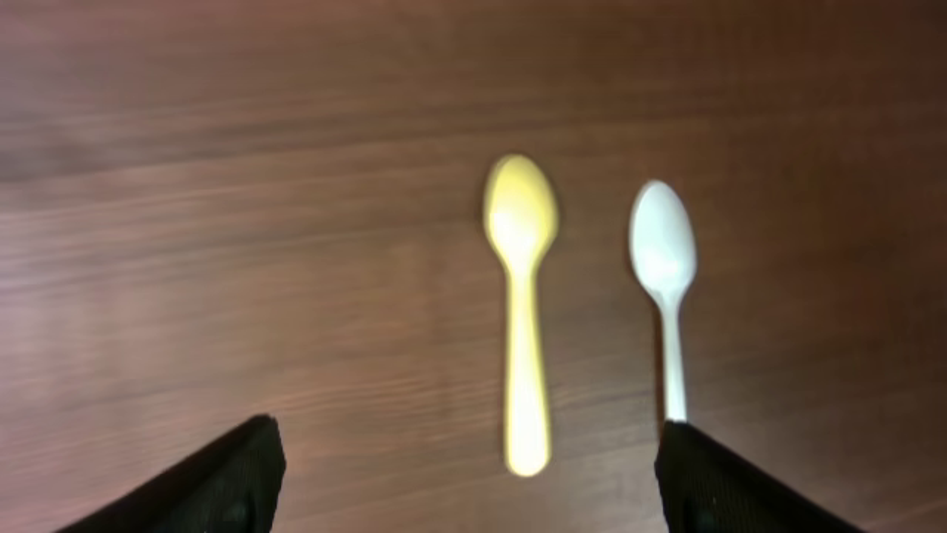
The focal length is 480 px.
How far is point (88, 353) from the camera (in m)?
0.208
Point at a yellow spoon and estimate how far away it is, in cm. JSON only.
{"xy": [521, 216], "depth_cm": 23.1}
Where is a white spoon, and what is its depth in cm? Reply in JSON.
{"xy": [662, 249], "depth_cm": 25.1}
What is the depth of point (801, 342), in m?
0.274
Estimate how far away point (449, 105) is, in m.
0.230
